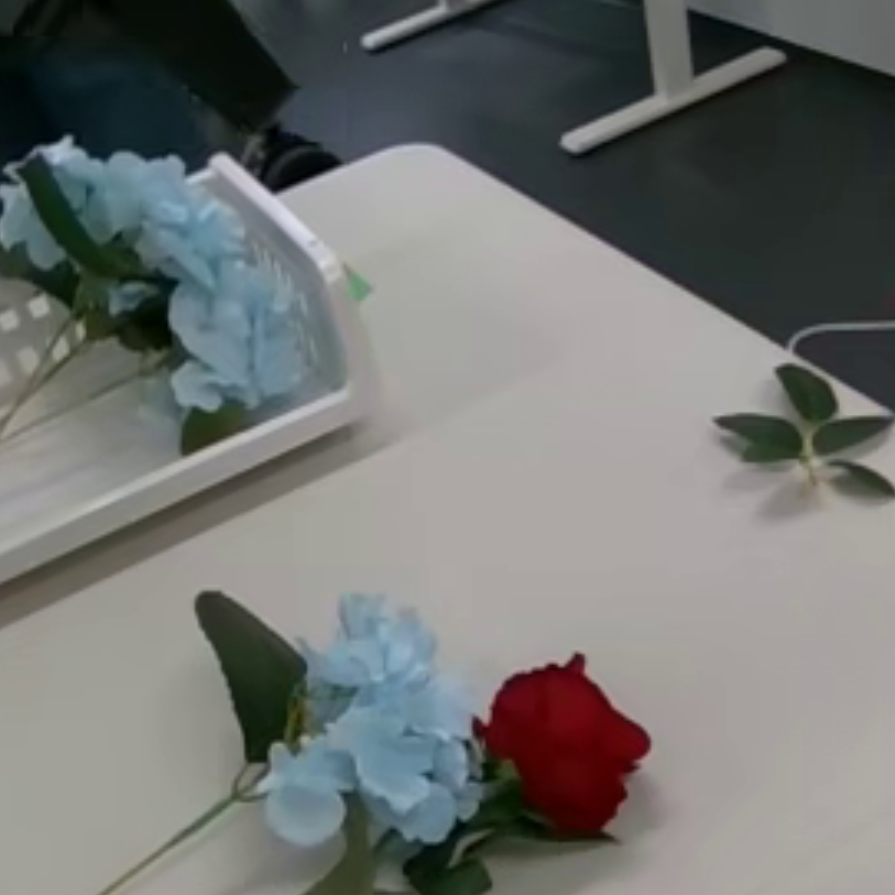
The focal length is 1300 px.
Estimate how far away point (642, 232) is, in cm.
254.5
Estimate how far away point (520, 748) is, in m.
0.595
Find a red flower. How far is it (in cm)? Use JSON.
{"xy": [569, 751], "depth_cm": 58.8}
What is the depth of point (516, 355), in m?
0.936
